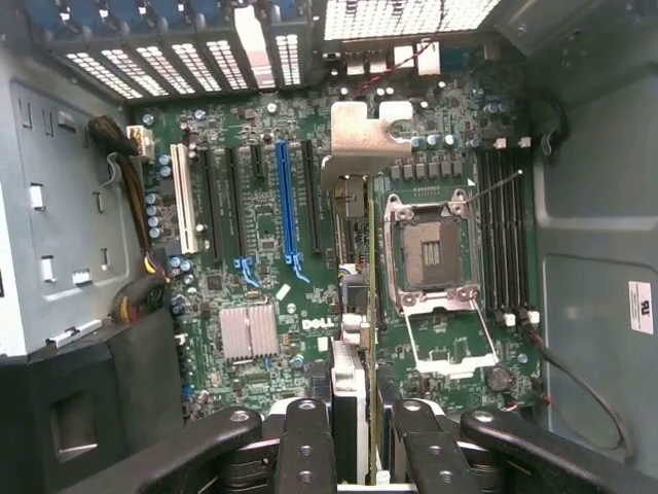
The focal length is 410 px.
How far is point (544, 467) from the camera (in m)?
0.086
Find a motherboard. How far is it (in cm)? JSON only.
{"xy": [265, 247], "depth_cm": 33.4}
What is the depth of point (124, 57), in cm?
24.0
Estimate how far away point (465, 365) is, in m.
0.298
